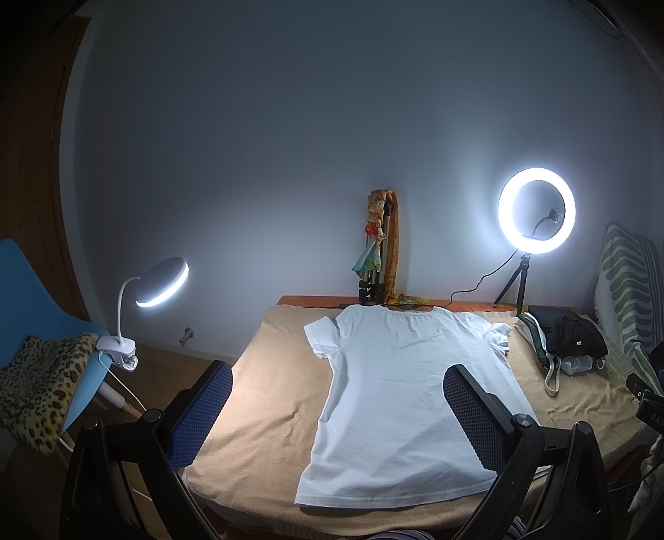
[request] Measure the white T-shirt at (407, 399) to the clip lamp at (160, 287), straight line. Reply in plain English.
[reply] About 17 inches apart.
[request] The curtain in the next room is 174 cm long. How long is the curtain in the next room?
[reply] The curtain in the next room is 174 cm long.
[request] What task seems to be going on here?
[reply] Folding laundry
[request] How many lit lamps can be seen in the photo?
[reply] Two lamps
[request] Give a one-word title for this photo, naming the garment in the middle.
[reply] T-shirt
